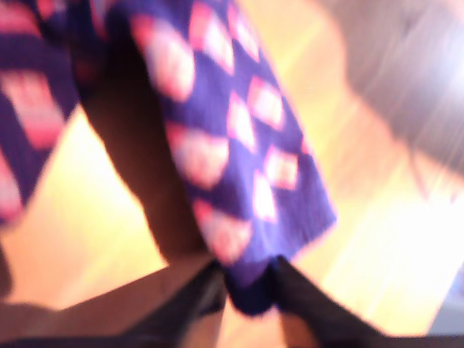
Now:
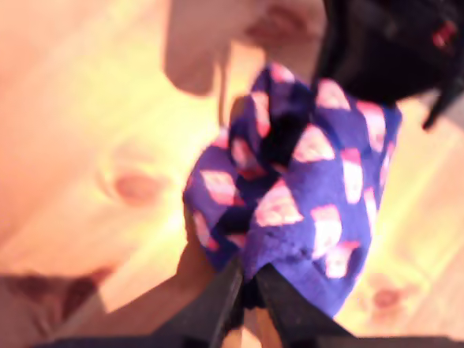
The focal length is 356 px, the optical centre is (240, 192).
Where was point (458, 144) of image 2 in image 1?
[322, 36]
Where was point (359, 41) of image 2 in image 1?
moved
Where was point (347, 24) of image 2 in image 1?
moved
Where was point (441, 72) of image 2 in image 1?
moved
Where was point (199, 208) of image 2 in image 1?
out of view
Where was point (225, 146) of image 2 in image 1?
out of view
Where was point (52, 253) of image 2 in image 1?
out of view
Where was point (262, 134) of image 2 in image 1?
out of view
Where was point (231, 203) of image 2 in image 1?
out of view
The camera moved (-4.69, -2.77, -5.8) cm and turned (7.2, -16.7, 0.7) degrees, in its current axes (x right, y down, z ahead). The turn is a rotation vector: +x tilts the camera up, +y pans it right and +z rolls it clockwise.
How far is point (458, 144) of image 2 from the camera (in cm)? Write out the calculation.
Same point in image 1: (322, 36)
Lens distortion: small
With the camera's turn undone = (322, 36) rotated by (-7.2, 16.7, -0.7) degrees = (434, 71)
Shift in y = 71 − 144 = -73 px
Pixels from centre = 71 − 192 = -121 px
Depth = (focal length × move down − pixels from centre × move ahead) ÷ shift = (356 × (-2.77) − (-121) × (-5.8)) ÷ (-73) = (-986.12 − 701.8) ÷ (-73) = -1687.92 ÷ (-73) = 23.1 cm
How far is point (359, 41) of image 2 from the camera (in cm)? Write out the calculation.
Same point in image 1: it moved, so can't triangulate
Depth ≈ 15.9 cm
